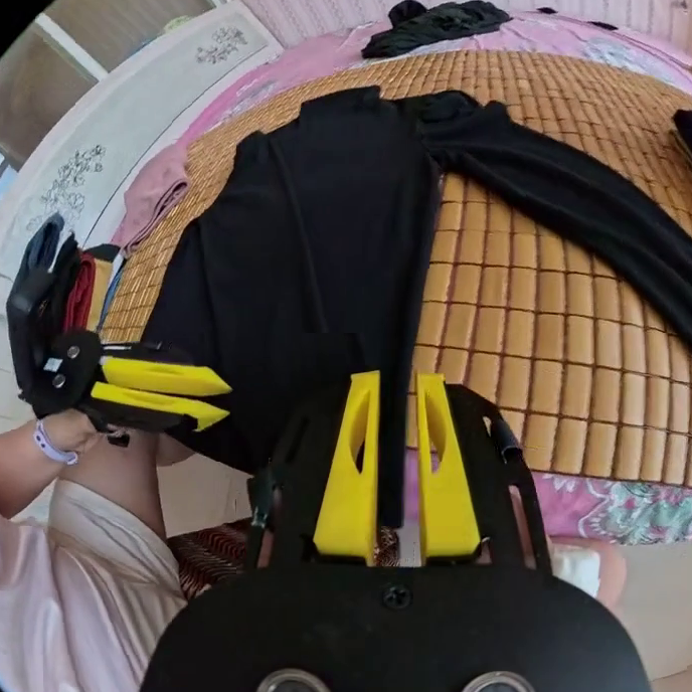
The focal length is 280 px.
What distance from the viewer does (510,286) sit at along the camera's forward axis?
0.203 m

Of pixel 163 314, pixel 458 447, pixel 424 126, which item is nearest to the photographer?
pixel 458 447

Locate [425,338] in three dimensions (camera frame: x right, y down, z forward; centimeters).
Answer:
(6.4, -0.7, 21.9)

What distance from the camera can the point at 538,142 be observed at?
0.235 m

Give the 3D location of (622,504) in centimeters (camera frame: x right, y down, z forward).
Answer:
(19.8, 11.4, 11.7)

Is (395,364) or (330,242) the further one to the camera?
(330,242)

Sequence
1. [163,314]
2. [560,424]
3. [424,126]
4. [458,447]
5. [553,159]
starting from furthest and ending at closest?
1. [163,314]
2. [424,126]
3. [553,159]
4. [560,424]
5. [458,447]

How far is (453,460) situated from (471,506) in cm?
1.6

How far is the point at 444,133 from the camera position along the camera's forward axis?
11.43 inches

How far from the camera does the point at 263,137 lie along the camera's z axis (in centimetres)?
46.9

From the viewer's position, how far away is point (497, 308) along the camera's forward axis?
203 mm

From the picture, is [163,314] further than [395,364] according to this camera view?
Yes

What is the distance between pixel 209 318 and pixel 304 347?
0.505 ft

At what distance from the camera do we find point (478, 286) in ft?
0.713

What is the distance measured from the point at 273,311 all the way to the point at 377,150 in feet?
0.833

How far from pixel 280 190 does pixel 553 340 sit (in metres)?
0.388

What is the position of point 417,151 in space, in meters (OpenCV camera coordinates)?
(0.077, -0.241, 0.296)

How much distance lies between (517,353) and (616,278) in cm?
11.8

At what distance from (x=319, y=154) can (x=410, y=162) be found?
163 millimetres

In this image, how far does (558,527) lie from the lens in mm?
145

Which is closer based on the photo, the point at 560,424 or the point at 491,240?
the point at 560,424

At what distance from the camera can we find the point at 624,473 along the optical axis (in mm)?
119

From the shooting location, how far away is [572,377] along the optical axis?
0.519 ft
